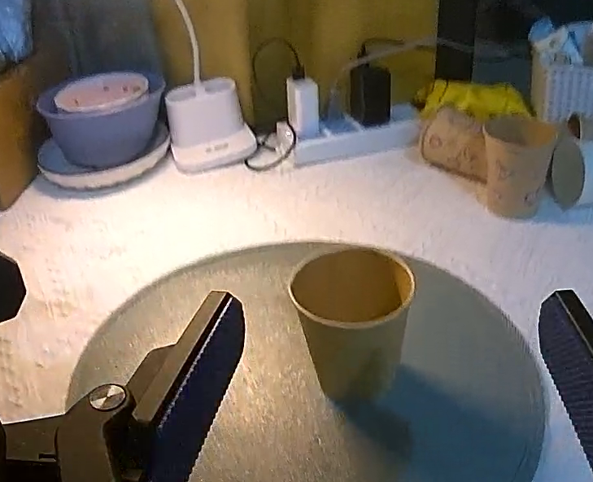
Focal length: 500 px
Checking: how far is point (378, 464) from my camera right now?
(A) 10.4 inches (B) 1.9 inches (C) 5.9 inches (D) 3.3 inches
(A)
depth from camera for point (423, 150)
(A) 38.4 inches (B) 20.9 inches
(B)
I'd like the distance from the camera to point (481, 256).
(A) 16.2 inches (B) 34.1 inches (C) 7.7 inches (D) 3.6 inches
(A)
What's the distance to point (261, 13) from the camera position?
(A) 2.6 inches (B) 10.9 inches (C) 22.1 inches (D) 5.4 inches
(C)
